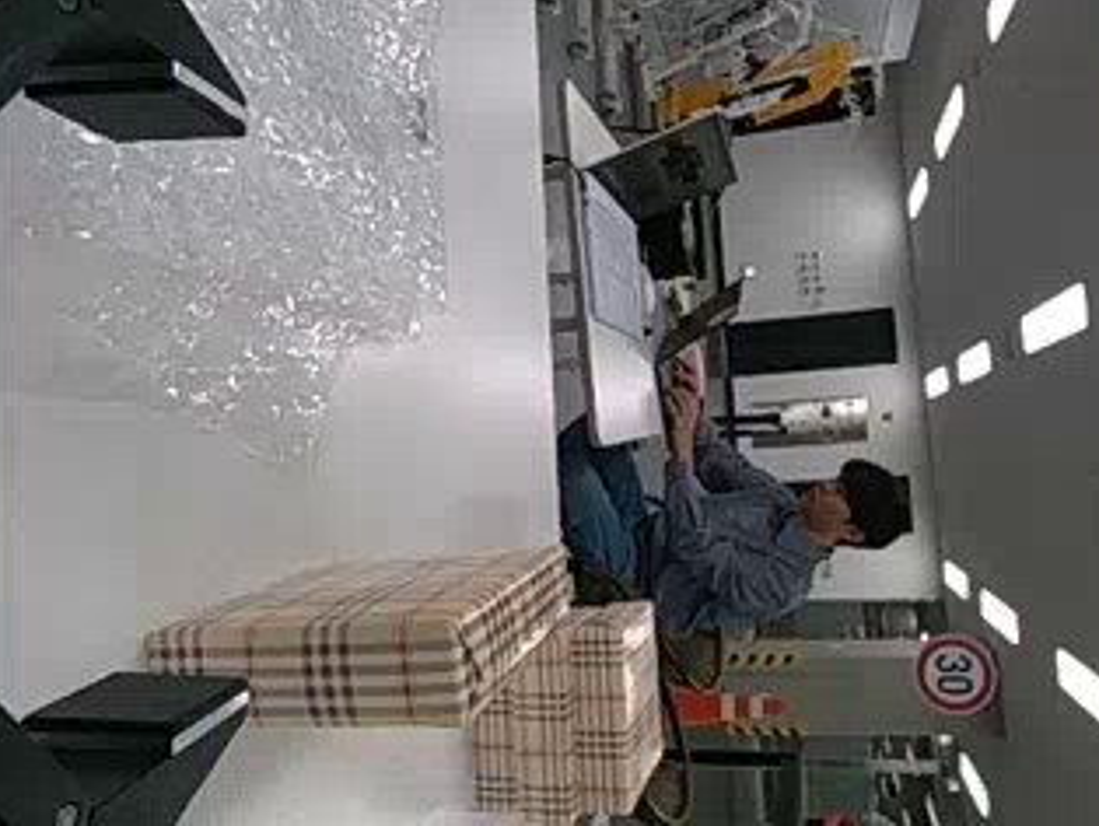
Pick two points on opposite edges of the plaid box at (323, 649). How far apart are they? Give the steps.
True size ~ 12.2 cm
Opposite edges: (149, 661), (543, 634)
Size in the image = sqrt((543 - 149)**2 + (661 - 634)**2) = 395 px
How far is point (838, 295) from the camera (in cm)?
750.7
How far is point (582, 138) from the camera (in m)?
1.26
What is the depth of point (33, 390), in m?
0.20
